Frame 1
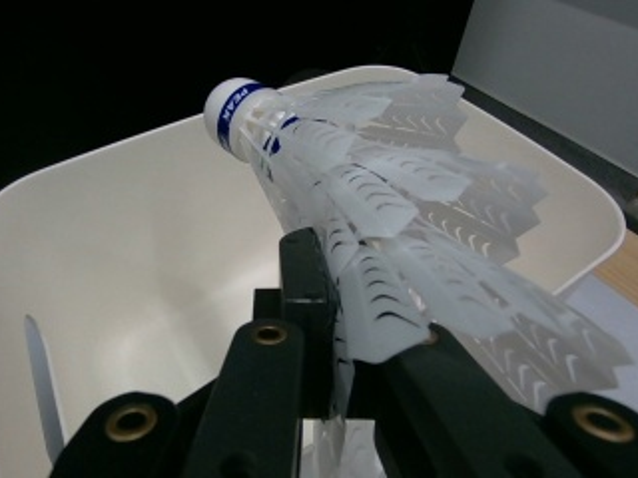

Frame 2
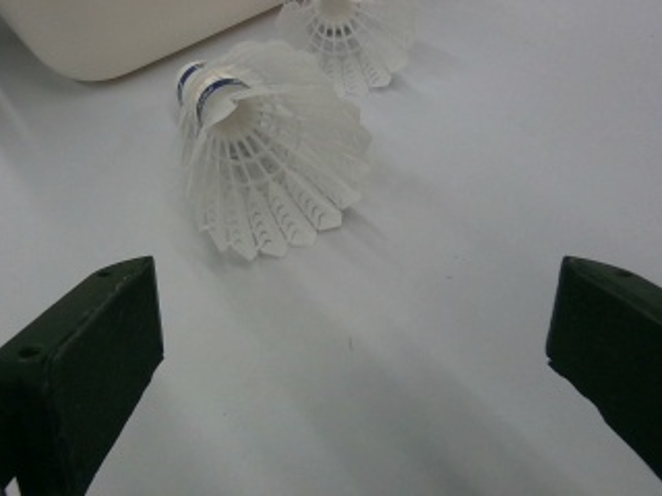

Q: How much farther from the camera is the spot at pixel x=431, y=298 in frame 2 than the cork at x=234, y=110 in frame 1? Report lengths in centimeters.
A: 3.1 cm
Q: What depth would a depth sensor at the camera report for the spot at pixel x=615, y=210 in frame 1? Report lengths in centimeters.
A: approximately 19.5 cm
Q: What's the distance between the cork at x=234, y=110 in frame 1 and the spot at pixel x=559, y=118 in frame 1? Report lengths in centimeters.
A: approximately 147.8 cm
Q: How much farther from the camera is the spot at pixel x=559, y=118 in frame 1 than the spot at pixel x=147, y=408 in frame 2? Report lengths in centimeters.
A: 122.6 cm
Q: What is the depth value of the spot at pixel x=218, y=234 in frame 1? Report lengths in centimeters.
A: approximately 30.4 cm
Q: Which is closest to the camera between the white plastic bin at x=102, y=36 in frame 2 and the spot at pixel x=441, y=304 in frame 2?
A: the spot at pixel x=441, y=304 in frame 2
